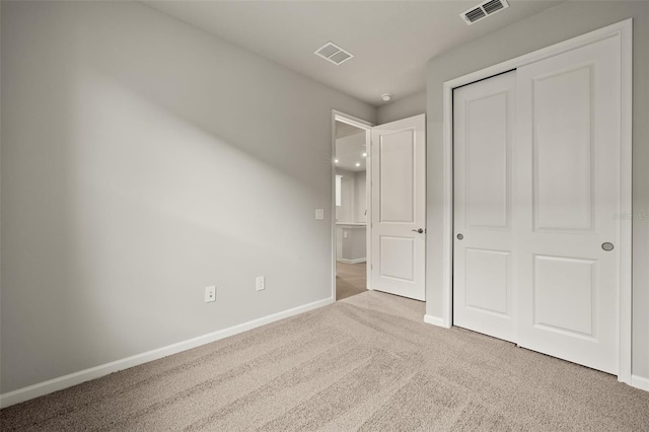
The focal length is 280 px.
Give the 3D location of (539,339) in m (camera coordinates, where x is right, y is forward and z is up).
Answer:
(1.69, 2.21, -0.97)

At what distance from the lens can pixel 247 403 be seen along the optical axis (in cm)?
162

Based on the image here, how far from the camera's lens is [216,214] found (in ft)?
8.05

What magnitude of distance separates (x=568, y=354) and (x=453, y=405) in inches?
46.3

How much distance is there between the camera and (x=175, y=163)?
7.30 feet

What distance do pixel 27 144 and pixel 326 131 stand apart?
2.55 m

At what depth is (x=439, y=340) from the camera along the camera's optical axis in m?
2.45

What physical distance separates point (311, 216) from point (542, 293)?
2204 millimetres

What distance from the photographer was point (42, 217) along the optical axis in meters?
1.70

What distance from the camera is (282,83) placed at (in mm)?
2969

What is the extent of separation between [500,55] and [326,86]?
181 cm

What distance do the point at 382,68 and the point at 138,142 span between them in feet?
8.02

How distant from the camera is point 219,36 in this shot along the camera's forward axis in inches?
97.8

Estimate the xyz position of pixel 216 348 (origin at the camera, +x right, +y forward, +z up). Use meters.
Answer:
(-0.88, 2.29, -1.08)

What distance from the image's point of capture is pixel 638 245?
180 cm

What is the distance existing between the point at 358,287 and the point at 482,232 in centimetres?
215

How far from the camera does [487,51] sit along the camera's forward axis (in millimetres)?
2461

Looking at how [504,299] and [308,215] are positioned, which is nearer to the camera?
[504,299]

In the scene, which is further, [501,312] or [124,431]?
[501,312]

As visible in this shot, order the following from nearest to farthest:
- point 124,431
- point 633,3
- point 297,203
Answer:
point 124,431 < point 633,3 < point 297,203

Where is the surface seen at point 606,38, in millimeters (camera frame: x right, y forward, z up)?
(1905, 1901, 1201)

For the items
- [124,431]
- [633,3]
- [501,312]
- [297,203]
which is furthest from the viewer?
[297,203]
